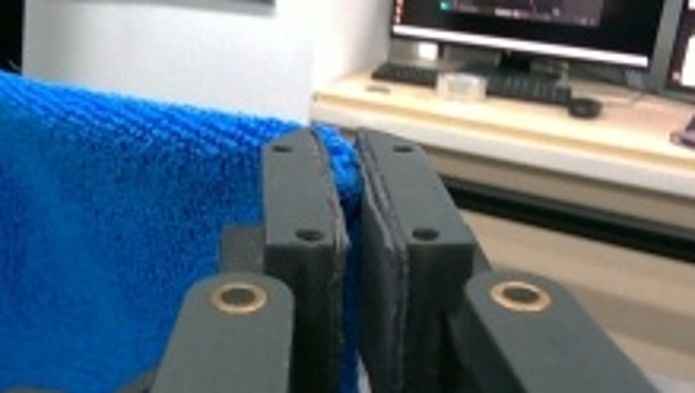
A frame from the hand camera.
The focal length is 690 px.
Say the depth of the surface at (163, 68). Measure in metres. Roughly is fine. Tell me briefly.
The depth is 1.5 metres.
Find the distance between the surface at (376, 20) and the camera. Measure in metres. Roughly is fine. Tell me briefly.
1.7 metres.
In this picture, how far from the camera is the surface at (398, 106)? Measure in metres. Roughly is fine. Tell me briefly.
The surface at (398, 106) sits about 1.4 metres away.
Range to the surface at (461, 83)? Measure in metres. Roughly is fine. Tell me briefly.
Its depth is about 1.5 metres.
Can you tell how far the surface at (131, 4) is from the camera? Measure in metres. Roughly is fine. Tell me briefly.
1.5 metres.
hey which is further back, the cloth at (84, 239) or the surface at (363, 26)
Tell me briefly.
That would be the surface at (363, 26).
does the surface at (144, 302) sit further than 0.3 metres away from the lens
Yes or no?
No
